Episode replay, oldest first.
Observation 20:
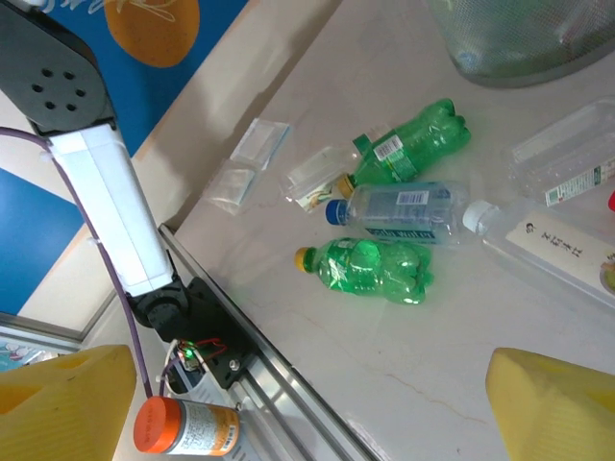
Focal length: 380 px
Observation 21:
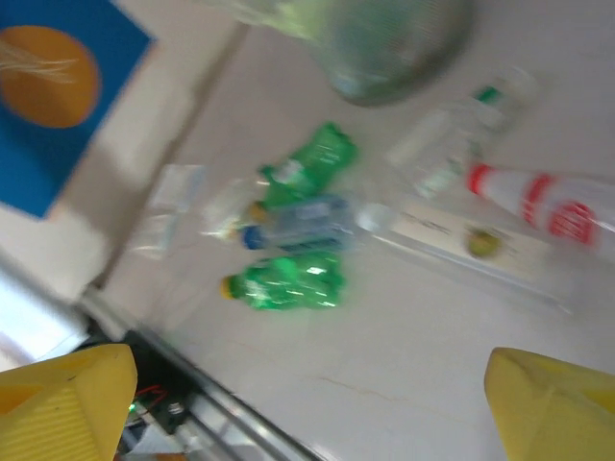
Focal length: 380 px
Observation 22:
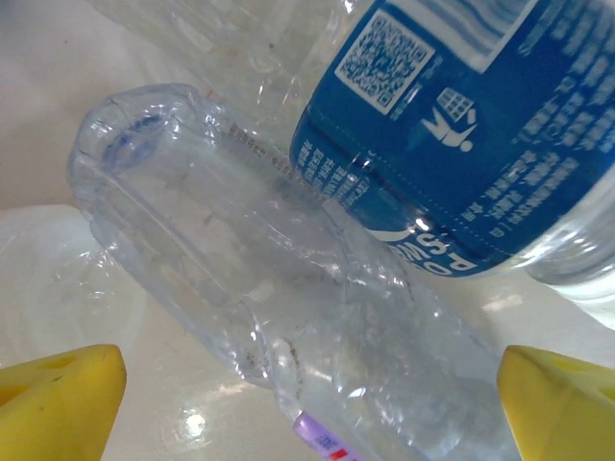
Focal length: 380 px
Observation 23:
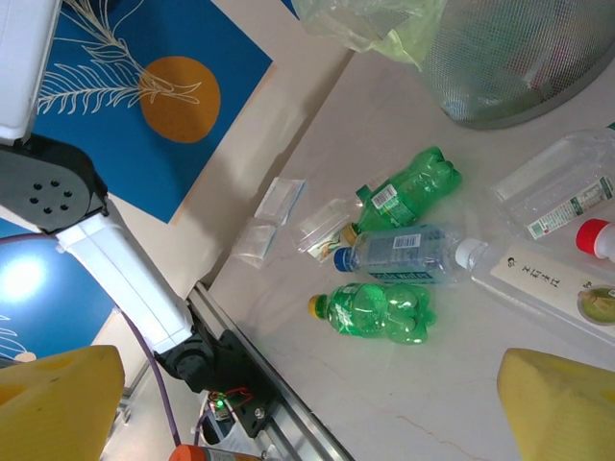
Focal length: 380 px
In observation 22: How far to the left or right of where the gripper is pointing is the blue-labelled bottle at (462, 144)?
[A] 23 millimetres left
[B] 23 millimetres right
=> [B]
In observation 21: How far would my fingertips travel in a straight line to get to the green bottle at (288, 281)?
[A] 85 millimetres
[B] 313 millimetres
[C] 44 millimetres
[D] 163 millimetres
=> [B]
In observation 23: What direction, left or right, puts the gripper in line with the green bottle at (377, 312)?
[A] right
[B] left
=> [A]
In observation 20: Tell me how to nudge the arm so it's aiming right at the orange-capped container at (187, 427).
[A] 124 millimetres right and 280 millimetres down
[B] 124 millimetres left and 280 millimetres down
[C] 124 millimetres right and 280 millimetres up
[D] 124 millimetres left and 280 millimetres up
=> [B]
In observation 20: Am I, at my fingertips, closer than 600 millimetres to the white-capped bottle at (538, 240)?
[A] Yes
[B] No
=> [A]
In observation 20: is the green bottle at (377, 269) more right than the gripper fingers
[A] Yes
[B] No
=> [A]
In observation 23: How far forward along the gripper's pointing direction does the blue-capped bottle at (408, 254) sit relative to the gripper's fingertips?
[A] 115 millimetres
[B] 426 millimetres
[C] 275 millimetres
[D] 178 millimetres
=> [C]
